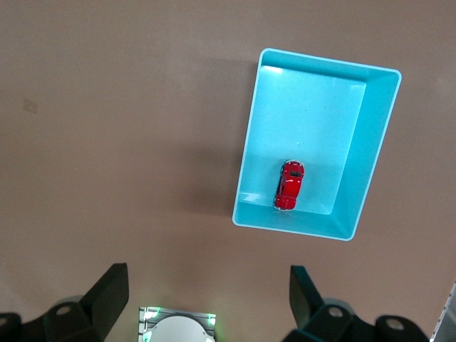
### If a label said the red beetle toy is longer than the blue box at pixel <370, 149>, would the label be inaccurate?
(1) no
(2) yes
2

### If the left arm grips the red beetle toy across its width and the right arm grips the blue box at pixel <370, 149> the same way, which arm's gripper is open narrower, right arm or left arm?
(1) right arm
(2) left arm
2

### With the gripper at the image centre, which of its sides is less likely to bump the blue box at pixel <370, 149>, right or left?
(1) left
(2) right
1

